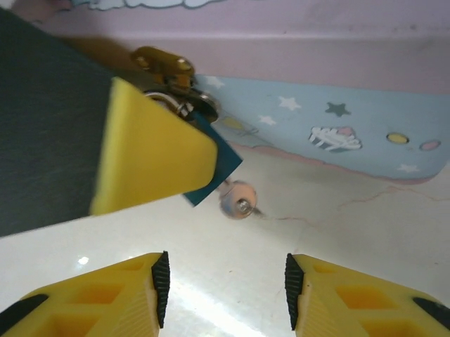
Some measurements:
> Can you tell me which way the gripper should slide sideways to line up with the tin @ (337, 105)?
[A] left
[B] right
[B]
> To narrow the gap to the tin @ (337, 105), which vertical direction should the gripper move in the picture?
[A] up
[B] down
[A]
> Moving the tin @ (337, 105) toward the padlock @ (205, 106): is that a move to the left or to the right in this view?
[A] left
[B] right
[A]
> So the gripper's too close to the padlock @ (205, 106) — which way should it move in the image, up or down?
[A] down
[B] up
[A]
